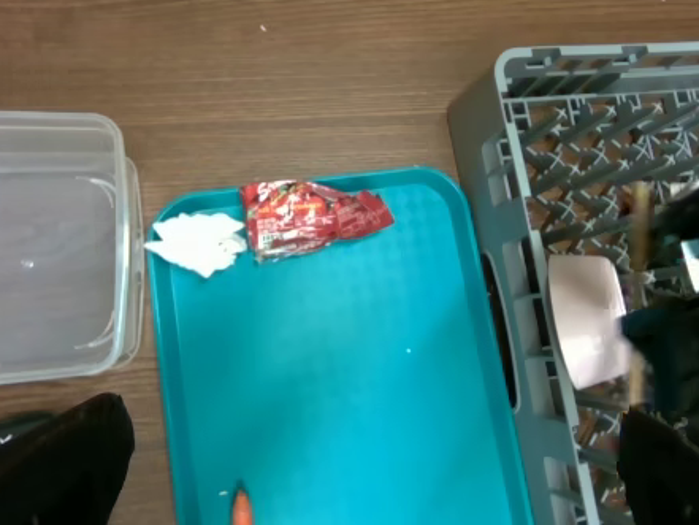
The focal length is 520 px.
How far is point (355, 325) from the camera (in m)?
0.491
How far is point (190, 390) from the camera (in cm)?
45.0
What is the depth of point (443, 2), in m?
0.577
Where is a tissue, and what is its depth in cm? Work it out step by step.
Position in the image: (202, 245)
Edges: (146, 245), (246, 245)
Size in pixels = 246 - 146 = 100 px
True size ≈ 8.4 cm
Distance = focal length × true size / size in pixels = 520 × 8.4 / 100 = 43.7 cm
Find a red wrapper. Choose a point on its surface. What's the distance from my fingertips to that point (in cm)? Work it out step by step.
Where the fingertips would meet: at (372, 423), depth ≈ 9.5 cm
Red wrapper: at (303, 214), depth ≈ 47.2 cm
Forward = object depth - fingertip depth = 47.2 - 9.5 = 37.7 cm
Right of the fingertips ≈ -6.7 cm
Down from the fingertips ≈ -5.8 cm
Distance = √(forward² + right² + down²) = √(37.7² + (-6.7)² + (-5.8)²) = 38.7 cm
